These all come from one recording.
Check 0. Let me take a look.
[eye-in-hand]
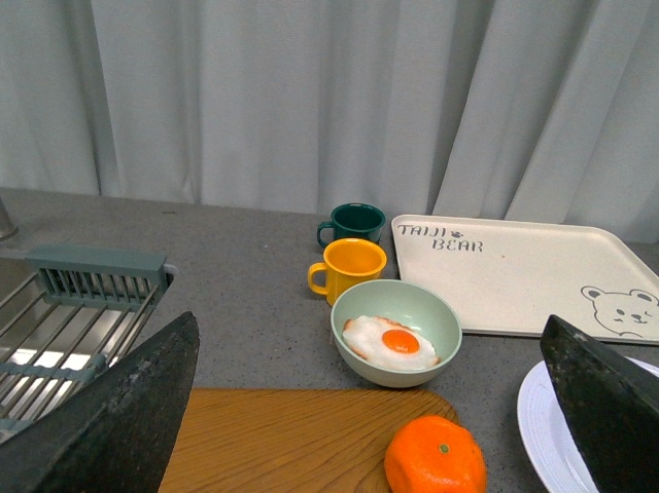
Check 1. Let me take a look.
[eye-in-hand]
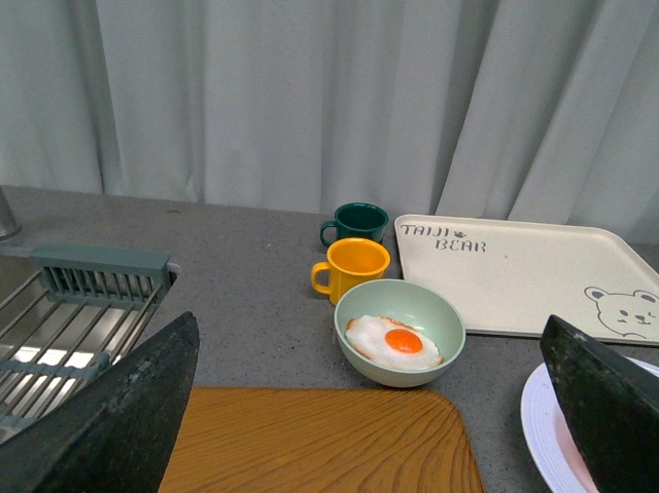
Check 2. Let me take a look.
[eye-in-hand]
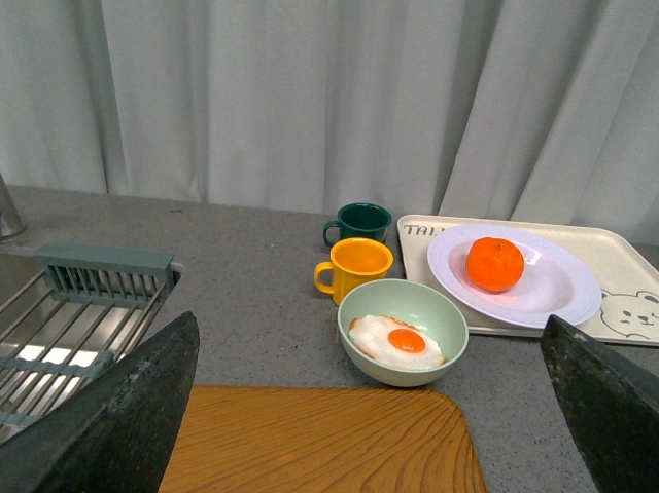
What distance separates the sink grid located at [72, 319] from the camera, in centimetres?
55.7 centimeters.

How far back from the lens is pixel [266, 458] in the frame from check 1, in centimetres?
33.8 centimeters.

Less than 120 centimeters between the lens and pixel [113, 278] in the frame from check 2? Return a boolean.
True

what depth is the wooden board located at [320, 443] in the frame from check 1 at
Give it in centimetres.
35.2 centimeters.

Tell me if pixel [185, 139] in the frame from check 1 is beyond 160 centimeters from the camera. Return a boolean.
False

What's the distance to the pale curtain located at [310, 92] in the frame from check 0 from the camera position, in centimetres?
60.5 centimeters.

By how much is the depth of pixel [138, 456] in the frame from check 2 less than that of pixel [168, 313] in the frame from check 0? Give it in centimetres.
42.7 centimeters.

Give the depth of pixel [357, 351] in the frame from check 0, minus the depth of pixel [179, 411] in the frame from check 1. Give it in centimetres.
33.2 centimeters.

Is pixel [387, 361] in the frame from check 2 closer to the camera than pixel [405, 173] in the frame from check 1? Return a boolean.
True

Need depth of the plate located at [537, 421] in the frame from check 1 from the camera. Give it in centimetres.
36.3 centimeters.

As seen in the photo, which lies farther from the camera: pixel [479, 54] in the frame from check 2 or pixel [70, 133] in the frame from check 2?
Pixel [70, 133] in the frame from check 2.

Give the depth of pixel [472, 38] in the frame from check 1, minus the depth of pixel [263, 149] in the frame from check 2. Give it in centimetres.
-10.5 centimeters.

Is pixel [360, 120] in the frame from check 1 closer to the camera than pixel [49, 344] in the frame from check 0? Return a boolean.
False

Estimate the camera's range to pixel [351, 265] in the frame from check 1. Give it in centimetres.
52.7 centimeters.

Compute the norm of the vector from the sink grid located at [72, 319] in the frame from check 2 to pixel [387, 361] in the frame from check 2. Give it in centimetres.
43.3 centimeters.

